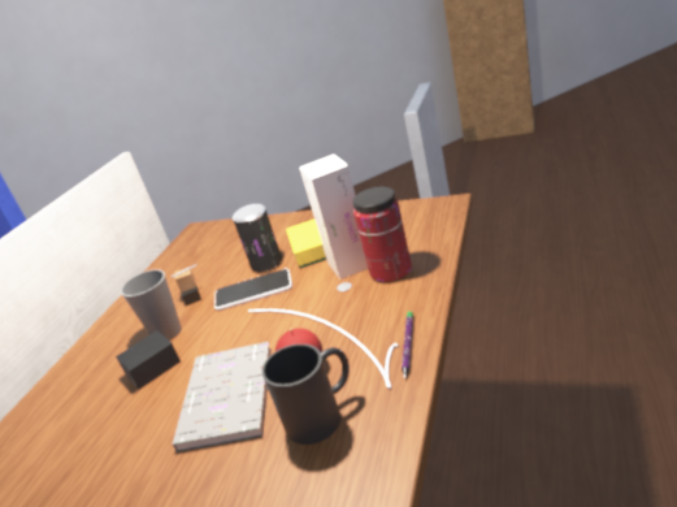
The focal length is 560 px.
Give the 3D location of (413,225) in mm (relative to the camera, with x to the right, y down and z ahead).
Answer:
(144, -54, 1108)

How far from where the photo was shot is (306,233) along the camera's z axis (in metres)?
1.107

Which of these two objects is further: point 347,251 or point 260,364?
point 347,251

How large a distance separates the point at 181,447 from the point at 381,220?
0.446 metres

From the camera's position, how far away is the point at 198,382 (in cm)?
82.1

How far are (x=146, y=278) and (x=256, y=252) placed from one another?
0.694ft

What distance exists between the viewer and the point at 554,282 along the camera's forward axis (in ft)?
7.692

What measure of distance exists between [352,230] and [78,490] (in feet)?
1.862

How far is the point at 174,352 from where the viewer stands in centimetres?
88.9

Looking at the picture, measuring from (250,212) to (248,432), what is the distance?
17.84 inches

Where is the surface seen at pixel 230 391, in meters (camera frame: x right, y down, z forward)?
(-0.153, 0.196, 0.787)

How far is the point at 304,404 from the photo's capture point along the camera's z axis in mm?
661

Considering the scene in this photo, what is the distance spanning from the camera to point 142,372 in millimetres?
859

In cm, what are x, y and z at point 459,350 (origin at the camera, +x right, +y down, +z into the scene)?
(44.1, 35.7, 212.9)

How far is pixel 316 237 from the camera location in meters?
1.082

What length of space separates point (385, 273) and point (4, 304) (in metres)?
0.707

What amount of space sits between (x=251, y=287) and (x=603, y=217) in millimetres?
2128

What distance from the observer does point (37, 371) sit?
3.481 feet

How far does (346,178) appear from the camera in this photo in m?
0.927
